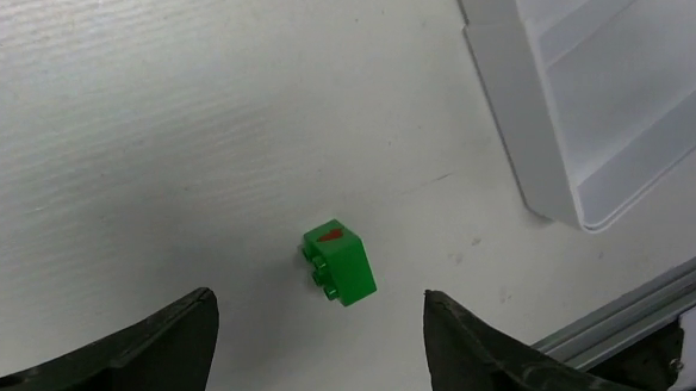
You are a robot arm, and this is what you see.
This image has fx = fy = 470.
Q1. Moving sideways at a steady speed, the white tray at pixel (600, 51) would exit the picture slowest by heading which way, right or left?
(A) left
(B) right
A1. (A)

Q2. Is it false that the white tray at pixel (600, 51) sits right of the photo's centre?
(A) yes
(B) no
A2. (B)

